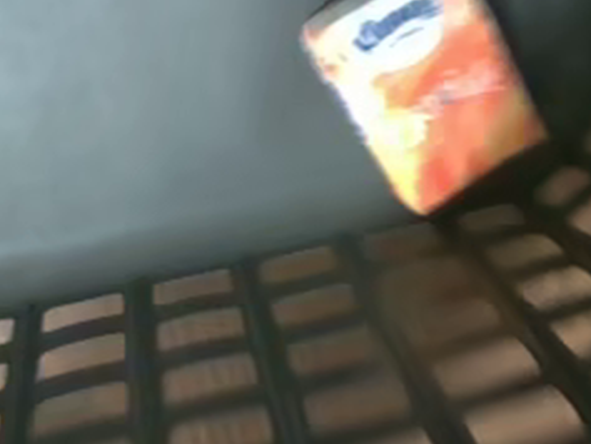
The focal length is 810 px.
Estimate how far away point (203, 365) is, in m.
0.235
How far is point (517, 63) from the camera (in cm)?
29.0
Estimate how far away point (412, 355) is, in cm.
22.7
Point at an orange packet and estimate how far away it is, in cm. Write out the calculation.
Pixel: (402, 43)
Edges: (355, 121), (500, 38)
Size in pixels = √((500 − 355)² + (121 − 38)²) = 167 px
Physical size ≈ 5.5 cm
Depth = focal length × physical size / size in pixels = 810 × 5.5 / 167 = 26.7 cm
